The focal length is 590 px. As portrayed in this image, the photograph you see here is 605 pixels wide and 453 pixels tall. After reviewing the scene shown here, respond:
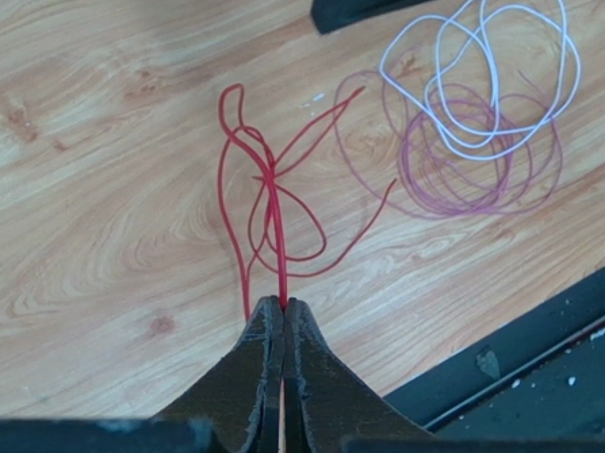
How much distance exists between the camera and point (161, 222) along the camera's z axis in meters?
0.402

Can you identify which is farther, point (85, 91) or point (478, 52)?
point (478, 52)

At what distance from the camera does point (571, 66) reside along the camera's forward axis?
47.1 centimetres

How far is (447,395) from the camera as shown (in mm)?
422

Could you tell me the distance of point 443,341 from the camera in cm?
42.2

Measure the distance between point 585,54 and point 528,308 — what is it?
0.693 feet

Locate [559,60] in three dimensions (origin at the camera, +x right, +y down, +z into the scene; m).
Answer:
(0.204, -0.132, 0.470)

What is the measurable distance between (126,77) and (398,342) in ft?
0.885

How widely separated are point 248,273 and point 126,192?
10.1cm

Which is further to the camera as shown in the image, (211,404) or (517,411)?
(517,411)

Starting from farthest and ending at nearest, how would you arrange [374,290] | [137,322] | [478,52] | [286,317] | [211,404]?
[478,52] → [374,290] → [137,322] → [286,317] → [211,404]

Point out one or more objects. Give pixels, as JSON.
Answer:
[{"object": "white cable", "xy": [479, 68]}, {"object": "purple cable", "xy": [479, 175]}, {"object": "red cable", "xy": [272, 202]}]

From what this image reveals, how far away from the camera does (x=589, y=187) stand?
45.8cm

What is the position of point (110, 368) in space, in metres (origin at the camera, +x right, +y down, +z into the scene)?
(-0.128, 0.095, 0.383)

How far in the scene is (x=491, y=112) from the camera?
0.453m

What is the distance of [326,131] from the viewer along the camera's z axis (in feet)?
1.412

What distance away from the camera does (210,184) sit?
0.411m
